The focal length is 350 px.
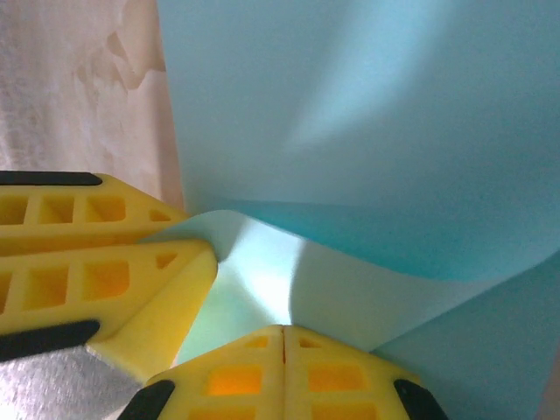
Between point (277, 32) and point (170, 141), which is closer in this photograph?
point (277, 32)

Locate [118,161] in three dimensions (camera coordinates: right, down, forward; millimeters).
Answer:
(-67, -22, 142)

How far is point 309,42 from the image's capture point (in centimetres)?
6.7

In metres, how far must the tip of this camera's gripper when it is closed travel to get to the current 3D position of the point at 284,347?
0.017

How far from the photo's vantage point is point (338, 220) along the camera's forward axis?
73 mm

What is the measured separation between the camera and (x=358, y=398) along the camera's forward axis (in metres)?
0.059

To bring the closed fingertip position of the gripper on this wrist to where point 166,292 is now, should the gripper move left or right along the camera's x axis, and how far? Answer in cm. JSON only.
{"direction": "left", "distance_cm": 2.8}

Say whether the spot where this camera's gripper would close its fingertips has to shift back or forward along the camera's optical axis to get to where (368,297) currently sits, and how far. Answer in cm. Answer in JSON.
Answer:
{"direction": "back", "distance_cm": 2.2}

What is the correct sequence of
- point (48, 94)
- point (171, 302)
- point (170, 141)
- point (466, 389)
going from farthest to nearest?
1. point (48, 94)
2. point (170, 141)
3. point (171, 302)
4. point (466, 389)

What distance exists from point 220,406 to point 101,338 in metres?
0.030

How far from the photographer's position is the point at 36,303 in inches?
2.91

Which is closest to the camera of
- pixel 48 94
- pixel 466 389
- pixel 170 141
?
pixel 466 389

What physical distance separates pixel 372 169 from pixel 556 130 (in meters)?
0.027

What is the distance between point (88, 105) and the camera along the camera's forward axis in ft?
0.490

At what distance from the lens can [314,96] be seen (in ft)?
0.227

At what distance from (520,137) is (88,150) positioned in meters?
0.170

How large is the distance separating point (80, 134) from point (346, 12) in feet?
0.493

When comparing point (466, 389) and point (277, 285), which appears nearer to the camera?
point (466, 389)

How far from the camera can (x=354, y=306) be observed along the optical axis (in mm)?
75

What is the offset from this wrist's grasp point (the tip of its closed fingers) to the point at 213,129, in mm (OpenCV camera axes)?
(-19, -59, 1)

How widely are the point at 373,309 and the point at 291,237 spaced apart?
2.4cm

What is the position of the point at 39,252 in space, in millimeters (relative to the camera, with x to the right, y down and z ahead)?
(-60, 10, 84)

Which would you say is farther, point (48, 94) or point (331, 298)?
point (48, 94)

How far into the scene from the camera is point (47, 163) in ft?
0.711

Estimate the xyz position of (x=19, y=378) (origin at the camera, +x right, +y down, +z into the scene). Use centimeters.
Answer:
(-5.2, 3.3, 6.8)

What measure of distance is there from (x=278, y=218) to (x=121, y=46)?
0.086 metres

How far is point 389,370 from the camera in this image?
0.220ft
